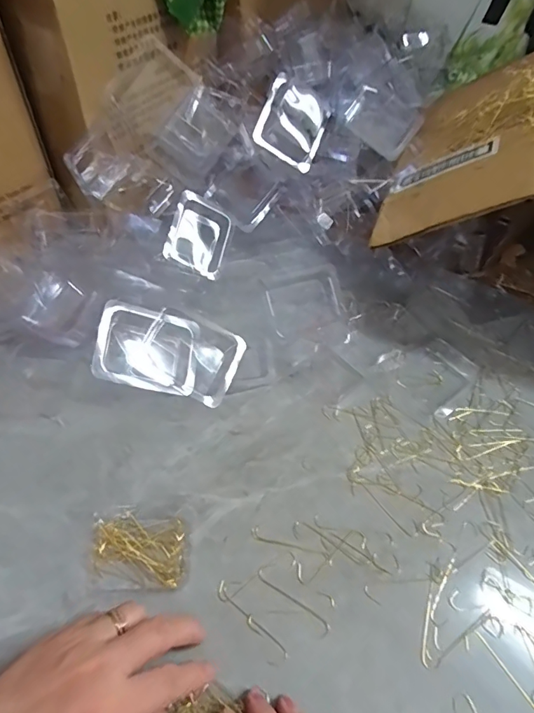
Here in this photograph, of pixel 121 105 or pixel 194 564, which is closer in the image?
pixel 194 564

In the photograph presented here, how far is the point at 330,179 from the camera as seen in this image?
58.3 centimetres

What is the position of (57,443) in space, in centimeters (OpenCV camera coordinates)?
(-18.8, 7.8, 39.8)

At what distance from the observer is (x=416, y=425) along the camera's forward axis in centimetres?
42.7

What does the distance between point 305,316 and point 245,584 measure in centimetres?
28.3

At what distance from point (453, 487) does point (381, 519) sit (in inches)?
3.03

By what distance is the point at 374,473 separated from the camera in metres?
0.393

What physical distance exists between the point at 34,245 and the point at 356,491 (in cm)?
40.7

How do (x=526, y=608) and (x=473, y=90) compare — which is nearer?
(x=526, y=608)

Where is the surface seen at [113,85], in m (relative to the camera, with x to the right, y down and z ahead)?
(-0.166, -0.292, 0.478)

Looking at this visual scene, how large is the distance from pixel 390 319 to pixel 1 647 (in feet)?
1.516

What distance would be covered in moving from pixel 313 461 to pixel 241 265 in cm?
27.0

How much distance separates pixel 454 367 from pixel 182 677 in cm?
37.7

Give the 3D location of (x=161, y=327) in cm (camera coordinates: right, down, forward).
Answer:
(-10.1, -2.8, 42.4)

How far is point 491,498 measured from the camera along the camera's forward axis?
0.387m

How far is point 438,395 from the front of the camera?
1.475ft

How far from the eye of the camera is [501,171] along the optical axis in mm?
424

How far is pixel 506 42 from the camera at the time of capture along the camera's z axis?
634 mm

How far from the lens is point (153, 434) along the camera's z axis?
0.410 m

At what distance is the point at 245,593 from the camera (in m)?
0.325

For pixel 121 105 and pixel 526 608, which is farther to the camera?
pixel 121 105

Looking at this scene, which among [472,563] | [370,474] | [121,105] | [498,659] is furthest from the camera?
[121,105]

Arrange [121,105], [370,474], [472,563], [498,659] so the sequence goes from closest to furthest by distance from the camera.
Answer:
[498,659]
[472,563]
[370,474]
[121,105]
